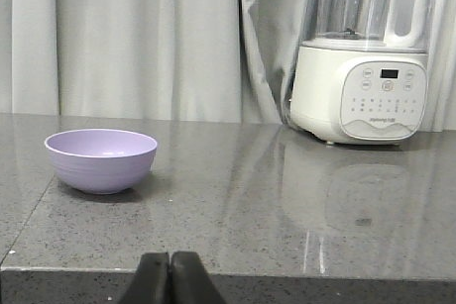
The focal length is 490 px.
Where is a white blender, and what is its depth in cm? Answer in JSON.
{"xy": [358, 92], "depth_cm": 81.6}
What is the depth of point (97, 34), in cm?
99.6
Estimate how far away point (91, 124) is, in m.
0.952
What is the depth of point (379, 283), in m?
0.428
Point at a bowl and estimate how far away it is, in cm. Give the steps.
Position in the image: (96, 160)
Edge pixels: (51, 161), (152, 161)
Size in the image = 152 − 51 = 101 px
True size ≈ 11.3 cm
Distance = focal length × true size / size in the image = 490 × 11.3 / 101 = 54.8 cm
